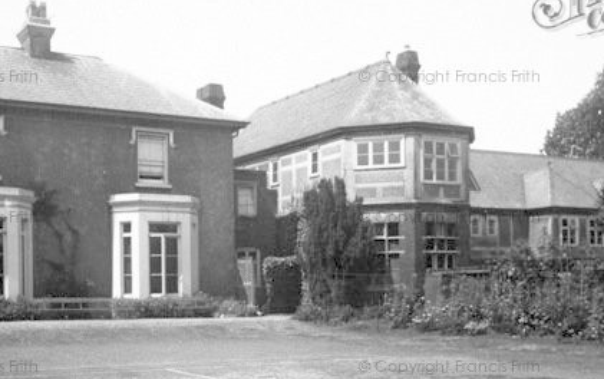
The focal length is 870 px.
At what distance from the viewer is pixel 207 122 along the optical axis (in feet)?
101

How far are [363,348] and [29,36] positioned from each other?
56.9 ft

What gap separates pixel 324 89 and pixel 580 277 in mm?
23188

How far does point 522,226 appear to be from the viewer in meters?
47.1

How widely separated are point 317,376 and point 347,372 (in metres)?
0.91

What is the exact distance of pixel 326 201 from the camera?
29.4 meters

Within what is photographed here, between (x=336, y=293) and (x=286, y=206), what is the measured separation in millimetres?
12254

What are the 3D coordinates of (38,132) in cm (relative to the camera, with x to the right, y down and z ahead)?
(-857, -185, 2784)

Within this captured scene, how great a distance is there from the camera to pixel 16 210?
1010 inches

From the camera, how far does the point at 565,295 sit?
2170 cm

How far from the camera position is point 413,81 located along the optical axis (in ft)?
137

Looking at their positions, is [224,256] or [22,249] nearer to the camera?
[22,249]

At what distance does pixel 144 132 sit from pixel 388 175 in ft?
35.8

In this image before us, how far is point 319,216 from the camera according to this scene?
29.3m

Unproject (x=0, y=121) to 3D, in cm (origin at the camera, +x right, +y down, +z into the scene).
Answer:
(-956, -218, 2714)

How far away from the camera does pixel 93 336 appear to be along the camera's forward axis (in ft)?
71.7

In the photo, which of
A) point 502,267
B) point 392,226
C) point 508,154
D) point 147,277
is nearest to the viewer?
point 502,267

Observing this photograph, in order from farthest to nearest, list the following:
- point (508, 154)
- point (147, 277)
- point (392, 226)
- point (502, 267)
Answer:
point (508, 154) > point (392, 226) > point (147, 277) > point (502, 267)

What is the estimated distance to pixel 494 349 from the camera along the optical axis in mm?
19873

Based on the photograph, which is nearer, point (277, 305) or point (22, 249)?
point (22, 249)

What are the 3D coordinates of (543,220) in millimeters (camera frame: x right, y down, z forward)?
(12576, 1637, 46981)

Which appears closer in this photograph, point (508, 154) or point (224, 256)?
point (224, 256)

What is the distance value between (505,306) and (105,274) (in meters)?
13.0
